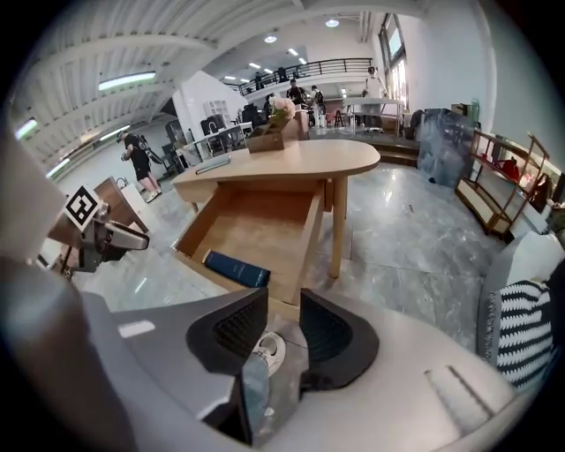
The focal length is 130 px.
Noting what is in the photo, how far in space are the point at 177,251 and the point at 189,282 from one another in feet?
1.447

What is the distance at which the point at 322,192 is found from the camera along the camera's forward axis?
0.959 ft

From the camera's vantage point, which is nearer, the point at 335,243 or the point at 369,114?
the point at 335,243

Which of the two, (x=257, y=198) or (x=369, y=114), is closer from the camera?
(x=257, y=198)

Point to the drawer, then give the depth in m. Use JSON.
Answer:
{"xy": [251, 232], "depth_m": 0.344}

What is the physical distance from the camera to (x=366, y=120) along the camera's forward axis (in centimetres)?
230.9

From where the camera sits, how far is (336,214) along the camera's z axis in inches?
14.62

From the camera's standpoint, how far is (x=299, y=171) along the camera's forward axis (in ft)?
0.875

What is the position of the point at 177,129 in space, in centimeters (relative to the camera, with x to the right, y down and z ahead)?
(-343.0, -301.2, 298.8)

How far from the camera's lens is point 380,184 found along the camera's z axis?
41.02 inches

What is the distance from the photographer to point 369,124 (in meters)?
2.350

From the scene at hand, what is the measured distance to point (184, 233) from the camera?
1.066 ft

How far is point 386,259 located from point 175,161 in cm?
527.1

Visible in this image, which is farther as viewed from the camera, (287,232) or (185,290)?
(185,290)

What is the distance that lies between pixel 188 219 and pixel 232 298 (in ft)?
4.576

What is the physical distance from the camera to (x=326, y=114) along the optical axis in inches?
151.14

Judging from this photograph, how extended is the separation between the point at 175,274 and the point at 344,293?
3.016 feet

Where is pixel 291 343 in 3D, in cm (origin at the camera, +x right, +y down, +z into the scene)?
(2.4, 40.3, 35.3)
